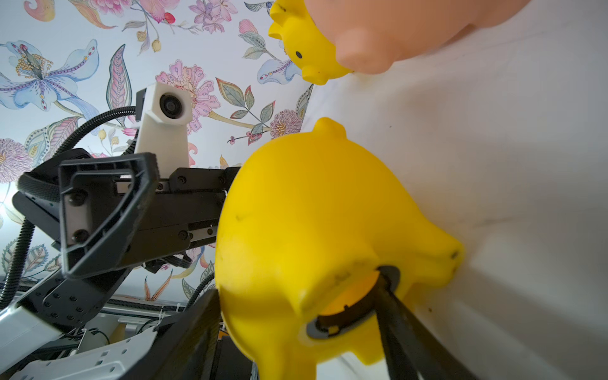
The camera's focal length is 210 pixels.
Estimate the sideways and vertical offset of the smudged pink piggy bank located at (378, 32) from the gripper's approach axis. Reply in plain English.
The sideways and vertical offset from the gripper's axis to the smudged pink piggy bank located at (378, 32) is 3.6 centimeters to the right and 10.1 centimeters up.
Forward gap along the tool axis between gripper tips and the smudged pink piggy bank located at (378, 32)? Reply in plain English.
Counting only the direction the gripper points, the smudged pink piggy bank located at (378, 32) is ahead of the jaw tips by 5.1 centimeters.
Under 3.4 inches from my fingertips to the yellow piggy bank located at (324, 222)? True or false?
True.
